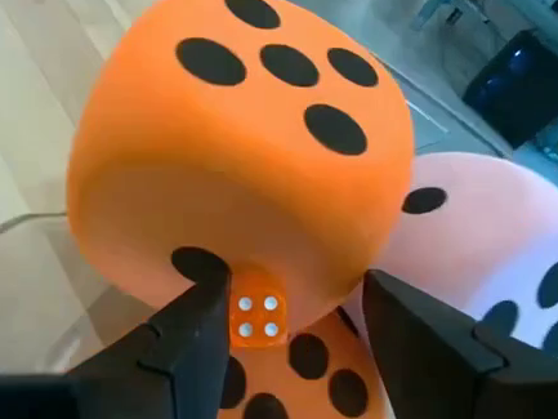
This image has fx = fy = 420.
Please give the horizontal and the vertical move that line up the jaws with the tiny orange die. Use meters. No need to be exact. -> 0.01 to the left / 0.00 down
